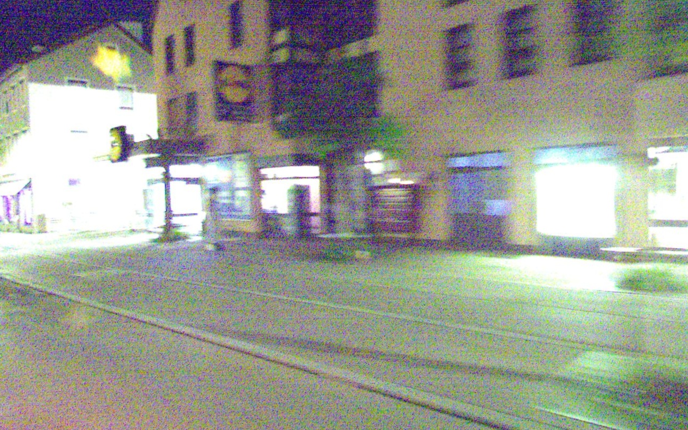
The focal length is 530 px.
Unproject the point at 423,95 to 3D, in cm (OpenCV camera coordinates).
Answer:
(228, -331, 1481)

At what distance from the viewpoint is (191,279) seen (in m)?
10.6

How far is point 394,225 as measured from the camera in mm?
15311

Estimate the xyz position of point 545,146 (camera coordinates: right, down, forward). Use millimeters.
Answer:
(4826, -1590, 12173)

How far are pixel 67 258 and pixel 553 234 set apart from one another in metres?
13.8

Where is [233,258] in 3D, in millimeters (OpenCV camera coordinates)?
(-2731, 1063, 13597)

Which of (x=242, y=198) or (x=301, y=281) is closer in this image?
(x=301, y=281)

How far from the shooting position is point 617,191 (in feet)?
35.3

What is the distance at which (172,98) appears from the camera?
24748mm

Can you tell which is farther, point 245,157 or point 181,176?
point 181,176

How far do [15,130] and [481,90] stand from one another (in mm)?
30861

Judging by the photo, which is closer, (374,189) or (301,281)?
(301,281)

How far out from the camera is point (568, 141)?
1159cm

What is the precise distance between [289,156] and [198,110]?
6807mm

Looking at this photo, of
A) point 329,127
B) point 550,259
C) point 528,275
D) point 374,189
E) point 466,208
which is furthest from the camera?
point 374,189

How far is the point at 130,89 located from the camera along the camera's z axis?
34.6 metres

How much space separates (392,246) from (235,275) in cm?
528

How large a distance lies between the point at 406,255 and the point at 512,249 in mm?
2690

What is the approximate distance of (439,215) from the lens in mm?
14613

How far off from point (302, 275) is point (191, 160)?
1095 cm

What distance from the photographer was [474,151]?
1365 cm

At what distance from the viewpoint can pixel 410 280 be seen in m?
8.95

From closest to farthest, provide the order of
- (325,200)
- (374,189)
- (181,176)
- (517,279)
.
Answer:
(517,279)
(374,189)
(325,200)
(181,176)
